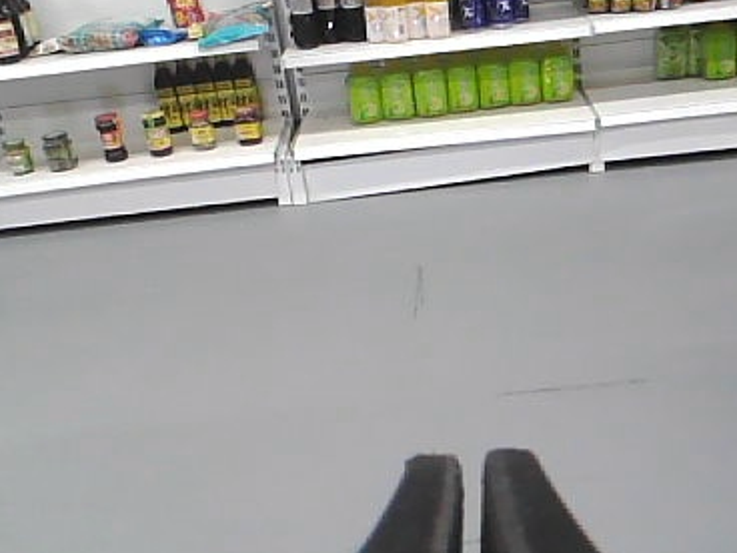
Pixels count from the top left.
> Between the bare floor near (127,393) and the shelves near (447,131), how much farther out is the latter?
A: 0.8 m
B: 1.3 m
A
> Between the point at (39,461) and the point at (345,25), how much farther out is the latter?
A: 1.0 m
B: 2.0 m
A
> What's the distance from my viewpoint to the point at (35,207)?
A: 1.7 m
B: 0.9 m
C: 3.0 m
C
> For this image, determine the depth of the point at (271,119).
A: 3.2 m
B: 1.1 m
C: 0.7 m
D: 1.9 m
A
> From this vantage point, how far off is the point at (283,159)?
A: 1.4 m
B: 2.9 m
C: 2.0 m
B
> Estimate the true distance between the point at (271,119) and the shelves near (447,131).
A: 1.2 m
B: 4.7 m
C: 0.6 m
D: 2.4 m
C
